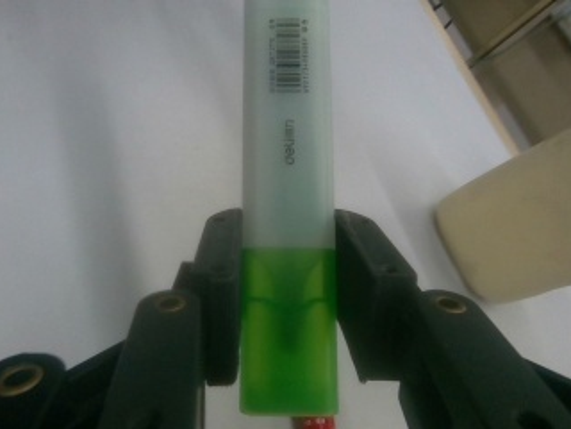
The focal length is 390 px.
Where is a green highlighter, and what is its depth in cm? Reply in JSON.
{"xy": [288, 360], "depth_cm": 7.7}
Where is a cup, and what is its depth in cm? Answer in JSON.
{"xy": [536, 220], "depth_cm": 22.8}
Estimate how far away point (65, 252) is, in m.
0.152
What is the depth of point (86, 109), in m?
0.185
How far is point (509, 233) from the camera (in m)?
0.241
